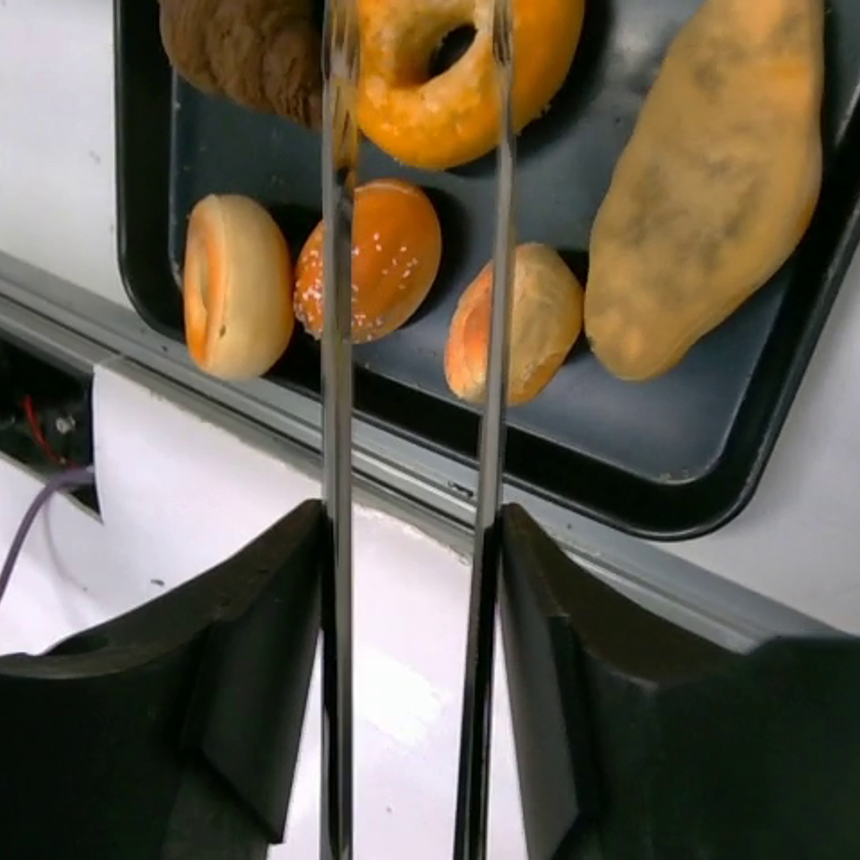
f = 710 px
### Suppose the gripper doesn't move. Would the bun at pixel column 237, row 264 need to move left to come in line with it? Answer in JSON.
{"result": false}

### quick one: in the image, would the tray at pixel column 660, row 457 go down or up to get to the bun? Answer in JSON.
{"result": "up"}

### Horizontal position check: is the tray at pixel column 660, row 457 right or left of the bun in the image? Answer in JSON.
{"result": "right"}

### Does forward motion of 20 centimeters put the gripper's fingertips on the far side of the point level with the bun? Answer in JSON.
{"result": true}

